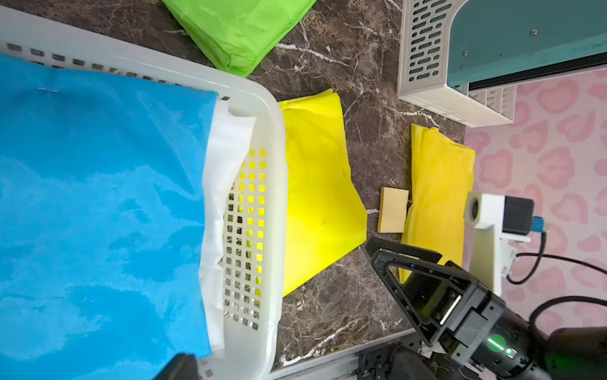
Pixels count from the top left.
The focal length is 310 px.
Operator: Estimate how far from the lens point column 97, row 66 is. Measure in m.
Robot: Point column 97, row 66 sits about 0.204 meters away.
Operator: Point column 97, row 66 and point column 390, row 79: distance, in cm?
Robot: The distance is about 47.5 centimeters.
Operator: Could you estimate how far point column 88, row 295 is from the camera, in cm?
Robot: 21.1 centimeters.
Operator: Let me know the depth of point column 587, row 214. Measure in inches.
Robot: It's about 26.3 inches away.
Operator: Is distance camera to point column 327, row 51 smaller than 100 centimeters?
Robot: Yep.
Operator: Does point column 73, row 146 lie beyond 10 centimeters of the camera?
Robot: Yep.
